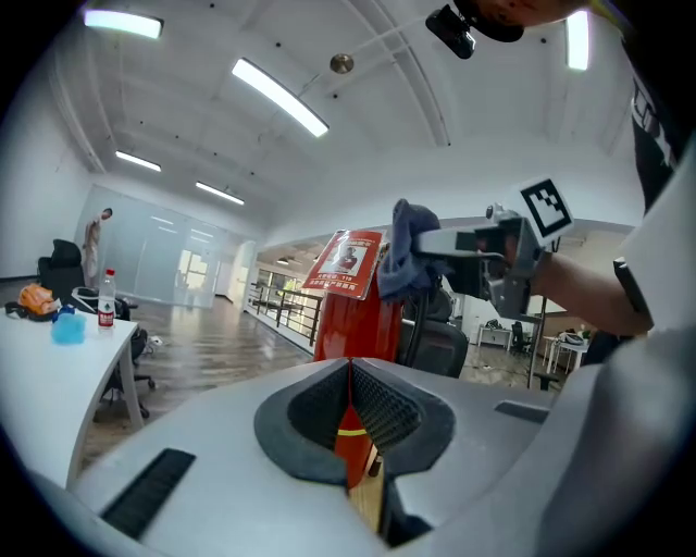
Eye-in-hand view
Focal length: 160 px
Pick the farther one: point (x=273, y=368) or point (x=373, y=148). point (x=373, y=148)
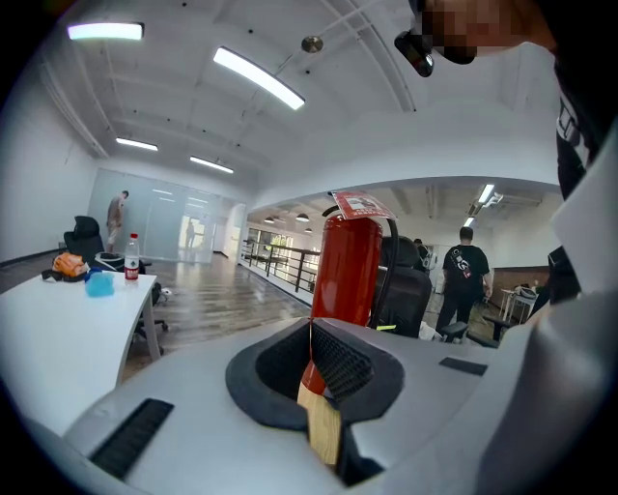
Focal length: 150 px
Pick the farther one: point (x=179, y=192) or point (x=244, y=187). point (x=244, y=187)
